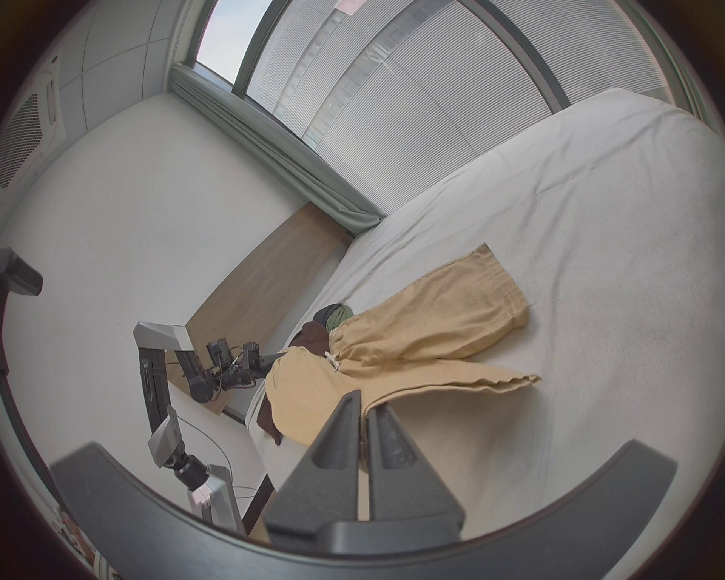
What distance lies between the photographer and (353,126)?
1.012 metres

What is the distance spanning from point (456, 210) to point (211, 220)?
51.17 inches

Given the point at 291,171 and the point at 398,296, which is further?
the point at 291,171

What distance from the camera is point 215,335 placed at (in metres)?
0.841

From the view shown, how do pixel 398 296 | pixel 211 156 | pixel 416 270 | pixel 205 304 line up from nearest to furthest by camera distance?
pixel 398 296
pixel 416 270
pixel 205 304
pixel 211 156

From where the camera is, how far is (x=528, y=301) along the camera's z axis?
23.0 centimetres

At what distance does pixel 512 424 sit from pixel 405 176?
1328 millimetres

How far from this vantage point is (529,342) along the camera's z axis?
0.197 metres

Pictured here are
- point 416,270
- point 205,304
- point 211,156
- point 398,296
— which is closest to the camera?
point 398,296

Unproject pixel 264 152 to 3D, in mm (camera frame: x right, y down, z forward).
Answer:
(-698, -992, 1129)

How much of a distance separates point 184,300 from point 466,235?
1260 mm

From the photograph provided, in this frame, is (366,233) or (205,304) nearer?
(205,304)

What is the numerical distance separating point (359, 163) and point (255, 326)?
1217mm

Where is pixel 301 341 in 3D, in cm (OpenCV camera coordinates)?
(-21.5, 18.2, 67.8)

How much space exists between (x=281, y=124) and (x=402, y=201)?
3.595 ft

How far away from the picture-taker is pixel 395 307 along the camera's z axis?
42.4 cm

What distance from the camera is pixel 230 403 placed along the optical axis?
0.806 m

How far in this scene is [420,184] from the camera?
3.711ft

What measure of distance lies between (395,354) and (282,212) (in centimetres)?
130.8

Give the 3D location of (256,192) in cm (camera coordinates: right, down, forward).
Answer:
(-74.0, -69.2, 118.4)

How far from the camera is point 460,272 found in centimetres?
37.8

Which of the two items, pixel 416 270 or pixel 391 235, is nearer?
pixel 416 270

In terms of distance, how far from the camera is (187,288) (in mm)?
826
